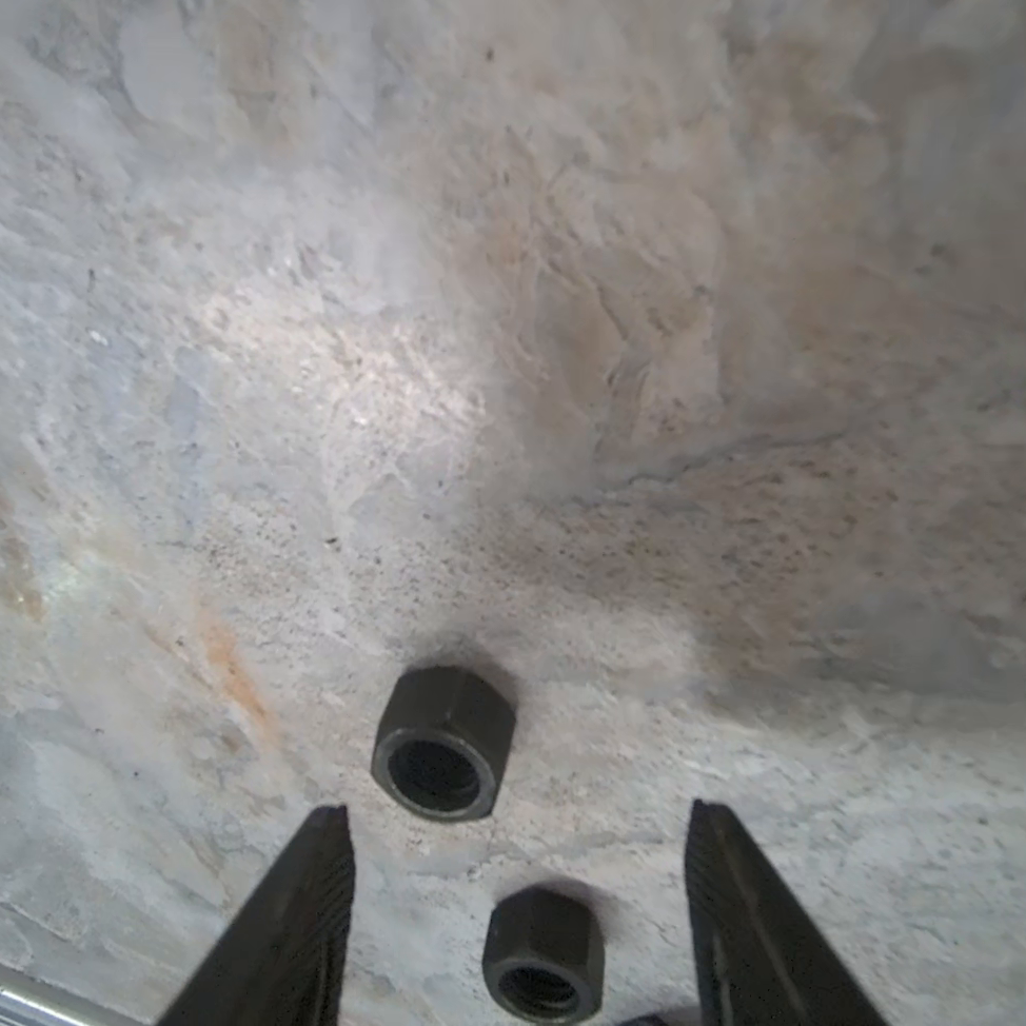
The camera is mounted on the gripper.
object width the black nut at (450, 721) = 2.0 cm
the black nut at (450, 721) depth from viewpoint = 10.9 cm
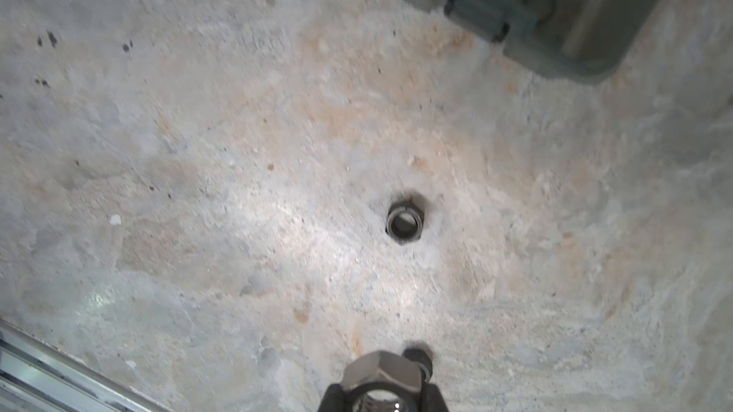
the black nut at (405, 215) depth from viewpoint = 18.9 cm
